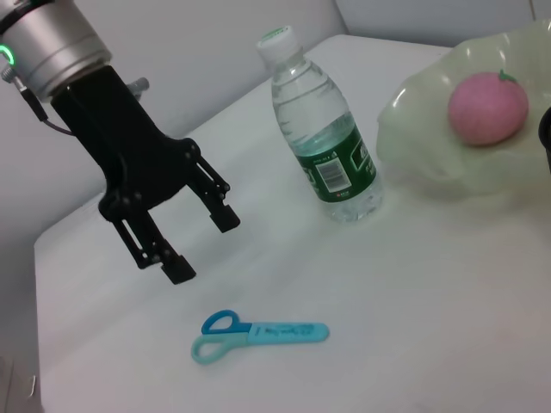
Edge to edge, the bottle spans 5.7 cm.
A ruler laid along the bottle would read about 17.8 cm.
Looking at the bottle and the pale green fruit plate, the camera sits closer to the bottle.
From the lens, the scissors is about 41.7 cm away.
